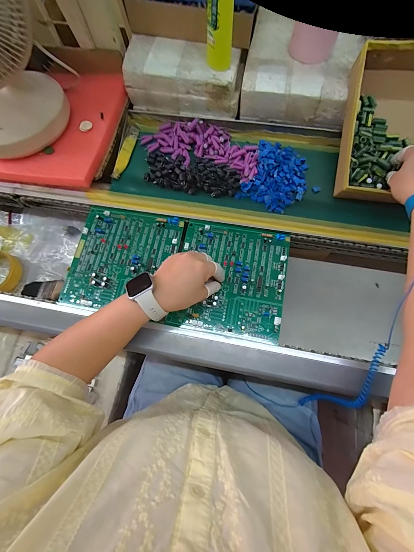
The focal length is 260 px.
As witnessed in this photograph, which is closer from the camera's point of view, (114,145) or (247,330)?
(247,330)

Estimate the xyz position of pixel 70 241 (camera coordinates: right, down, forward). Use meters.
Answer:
(-0.289, -0.072, 0.544)

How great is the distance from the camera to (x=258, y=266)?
42.9 cm

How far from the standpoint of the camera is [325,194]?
0.454 meters

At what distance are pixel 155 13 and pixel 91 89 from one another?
0.189 m

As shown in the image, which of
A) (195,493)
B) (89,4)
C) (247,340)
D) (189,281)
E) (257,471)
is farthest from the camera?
(89,4)

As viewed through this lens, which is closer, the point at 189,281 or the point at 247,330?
the point at 189,281

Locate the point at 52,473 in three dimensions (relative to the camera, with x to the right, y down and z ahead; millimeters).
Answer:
(-144, 184, 239)

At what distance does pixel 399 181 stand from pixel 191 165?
1.087ft

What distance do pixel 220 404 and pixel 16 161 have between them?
560 millimetres

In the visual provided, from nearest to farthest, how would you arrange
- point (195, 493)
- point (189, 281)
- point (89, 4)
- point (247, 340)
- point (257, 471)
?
point (195, 493) < point (257, 471) < point (189, 281) < point (247, 340) < point (89, 4)

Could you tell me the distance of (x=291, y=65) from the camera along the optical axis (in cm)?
47.2

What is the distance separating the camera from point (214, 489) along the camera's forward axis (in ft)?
0.767

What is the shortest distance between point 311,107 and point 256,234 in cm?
26.7

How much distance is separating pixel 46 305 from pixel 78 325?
13.2 cm

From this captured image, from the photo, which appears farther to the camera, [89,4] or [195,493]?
[89,4]

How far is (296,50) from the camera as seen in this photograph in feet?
1.568

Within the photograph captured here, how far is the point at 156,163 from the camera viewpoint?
48.1 centimetres

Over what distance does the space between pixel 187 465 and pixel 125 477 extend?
5.8 cm

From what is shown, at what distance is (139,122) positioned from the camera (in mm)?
519

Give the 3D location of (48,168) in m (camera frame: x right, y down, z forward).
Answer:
(-0.284, -0.194, 0.461)

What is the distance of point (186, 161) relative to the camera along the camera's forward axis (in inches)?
18.94

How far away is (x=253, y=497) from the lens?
230mm
